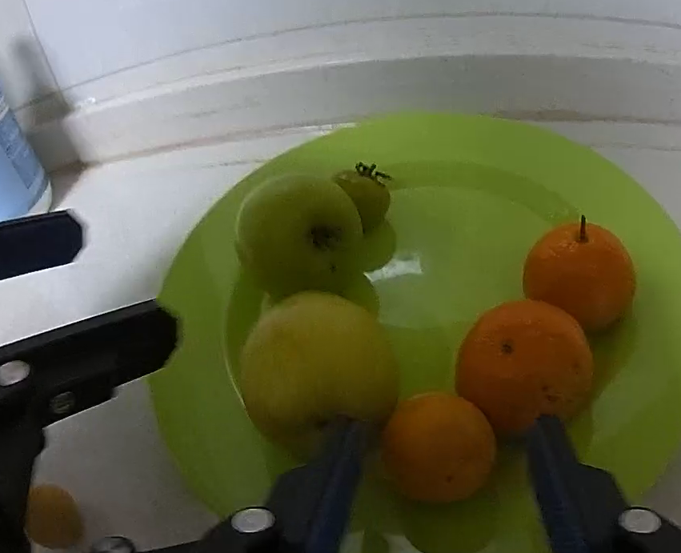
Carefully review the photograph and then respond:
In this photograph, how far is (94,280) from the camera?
26.1 centimetres

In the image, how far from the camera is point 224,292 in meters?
0.21

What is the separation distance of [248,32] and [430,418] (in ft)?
0.84

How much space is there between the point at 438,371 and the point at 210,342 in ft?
0.30

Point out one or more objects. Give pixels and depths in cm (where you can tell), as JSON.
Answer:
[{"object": "green plate", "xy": [666, 305], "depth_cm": 15.3}, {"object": "small green tomato", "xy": [364, 197]}]

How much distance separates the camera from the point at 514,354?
0.436 ft

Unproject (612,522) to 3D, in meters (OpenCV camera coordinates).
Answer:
(0.044, 0.042, 0.066)

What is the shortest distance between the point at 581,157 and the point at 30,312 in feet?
1.04

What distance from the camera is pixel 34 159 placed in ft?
1.01

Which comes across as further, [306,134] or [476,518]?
[306,134]

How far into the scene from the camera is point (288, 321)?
14.2 centimetres

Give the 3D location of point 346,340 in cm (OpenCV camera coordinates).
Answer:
(0.1, 1.8, 14.0)

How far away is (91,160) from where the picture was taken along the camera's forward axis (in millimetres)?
353

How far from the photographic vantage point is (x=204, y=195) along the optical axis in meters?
0.29

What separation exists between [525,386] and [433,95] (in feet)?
0.67

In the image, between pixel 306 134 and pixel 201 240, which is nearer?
pixel 201 240

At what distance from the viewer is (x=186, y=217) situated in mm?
276

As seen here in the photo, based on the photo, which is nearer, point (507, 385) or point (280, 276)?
point (507, 385)
